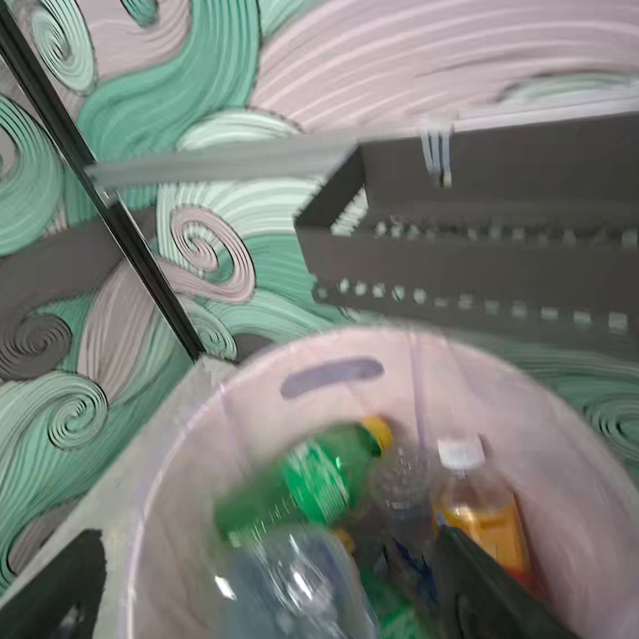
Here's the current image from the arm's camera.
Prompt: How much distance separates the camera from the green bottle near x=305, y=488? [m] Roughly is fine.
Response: 0.32

